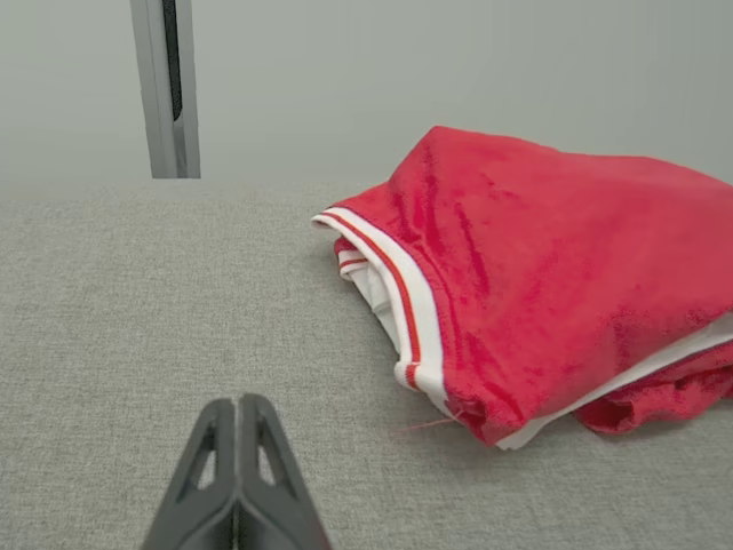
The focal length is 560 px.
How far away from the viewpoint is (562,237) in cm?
24.8

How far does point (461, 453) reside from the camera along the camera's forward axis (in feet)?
0.73

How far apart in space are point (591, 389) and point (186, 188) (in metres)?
0.28

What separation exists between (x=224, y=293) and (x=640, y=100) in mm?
588

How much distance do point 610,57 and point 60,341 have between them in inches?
25.00

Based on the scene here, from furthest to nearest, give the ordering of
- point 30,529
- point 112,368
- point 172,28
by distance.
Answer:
1. point 172,28
2. point 112,368
3. point 30,529

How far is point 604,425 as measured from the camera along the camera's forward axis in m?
0.24

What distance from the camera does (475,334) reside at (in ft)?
0.70

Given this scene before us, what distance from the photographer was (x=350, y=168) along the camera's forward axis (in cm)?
66.0

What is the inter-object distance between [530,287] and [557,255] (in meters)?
0.02

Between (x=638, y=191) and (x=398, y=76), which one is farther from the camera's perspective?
(x=398, y=76)

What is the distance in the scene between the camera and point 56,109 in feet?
1.81

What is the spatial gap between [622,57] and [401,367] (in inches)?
23.09

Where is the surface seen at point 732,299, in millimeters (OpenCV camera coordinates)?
(131, 10, 238)

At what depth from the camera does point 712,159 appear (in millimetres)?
762

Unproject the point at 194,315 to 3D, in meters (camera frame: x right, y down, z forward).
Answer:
(-0.083, 0.019, 0.264)

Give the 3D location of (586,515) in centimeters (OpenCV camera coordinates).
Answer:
(7.5, 8.4, 21.1)

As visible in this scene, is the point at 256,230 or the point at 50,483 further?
the point at 256,230

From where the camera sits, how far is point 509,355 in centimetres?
20.9

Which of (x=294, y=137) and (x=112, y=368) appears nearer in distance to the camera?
(x=112, y=368)

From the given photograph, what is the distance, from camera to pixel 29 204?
338 millimetres

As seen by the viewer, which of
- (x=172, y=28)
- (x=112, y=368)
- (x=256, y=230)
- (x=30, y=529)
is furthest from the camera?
(x=172, y=28)

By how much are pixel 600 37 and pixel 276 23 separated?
13.16 inches
